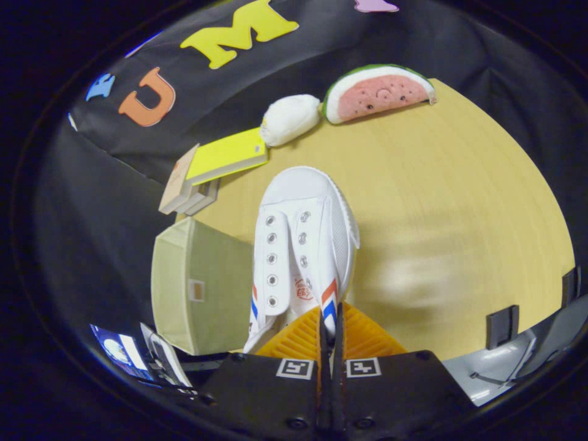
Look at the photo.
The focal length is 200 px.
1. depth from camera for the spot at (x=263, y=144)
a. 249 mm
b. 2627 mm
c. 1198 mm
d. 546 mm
d.
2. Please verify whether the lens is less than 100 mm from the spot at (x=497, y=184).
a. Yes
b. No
b.
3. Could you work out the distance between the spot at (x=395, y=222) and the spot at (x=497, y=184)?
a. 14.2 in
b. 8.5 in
b.
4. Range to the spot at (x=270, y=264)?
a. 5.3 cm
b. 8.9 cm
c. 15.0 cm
c.
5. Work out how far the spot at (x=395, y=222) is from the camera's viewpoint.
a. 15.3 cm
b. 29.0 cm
b.
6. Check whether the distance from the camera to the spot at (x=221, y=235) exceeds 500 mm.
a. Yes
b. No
b.
